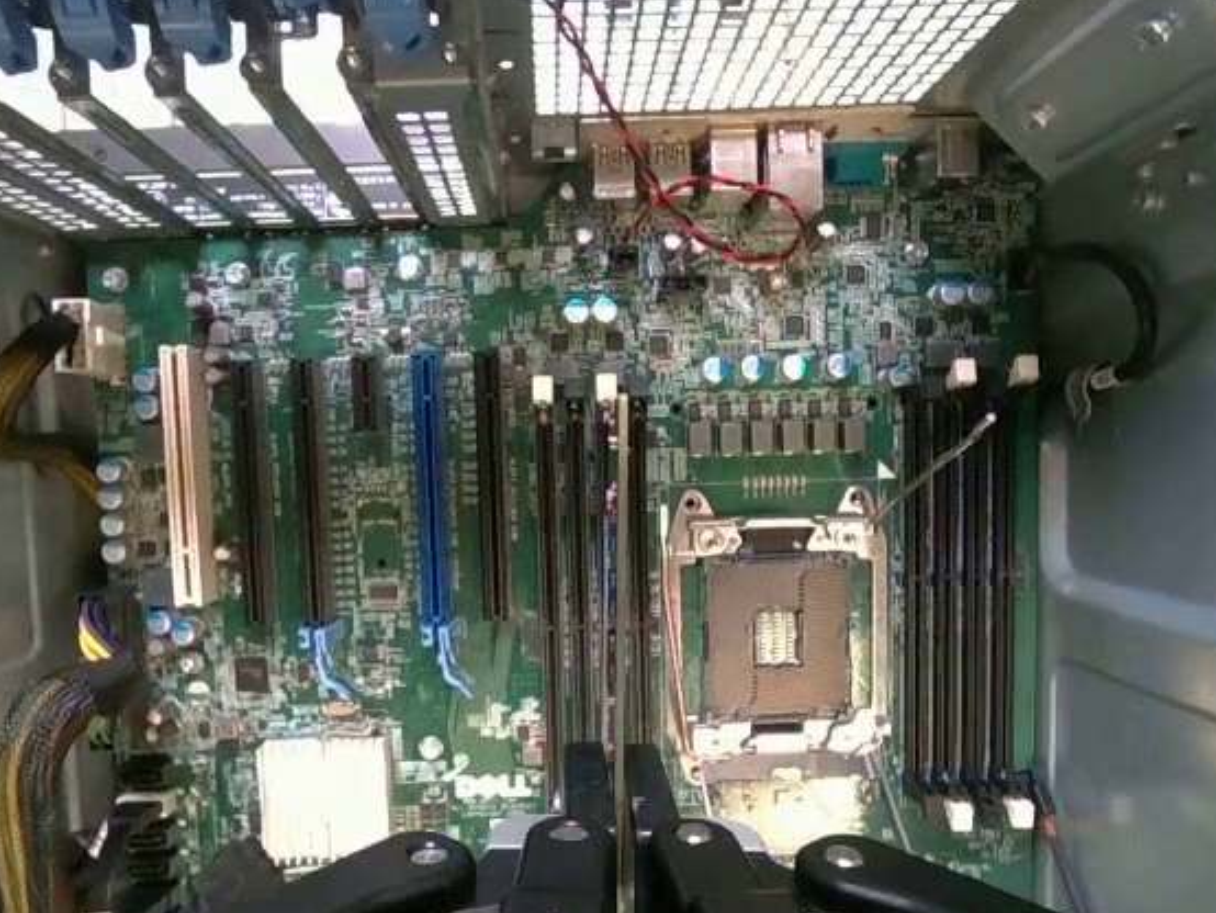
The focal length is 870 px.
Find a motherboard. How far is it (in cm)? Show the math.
Pixel: (466, 503)
Edge pixels: (104, 513), (1035, 519)
Size in pixels = √((1035 − 104)² + (519 − 513)²) = 931 px
True size ≈ 32.0 cm
Distance from the camera = focal length × true size / size in pixels = 870 × 32.0 / 931 = 29.9 cm
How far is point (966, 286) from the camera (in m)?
0.285
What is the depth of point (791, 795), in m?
0.303
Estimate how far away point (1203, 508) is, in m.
0.223
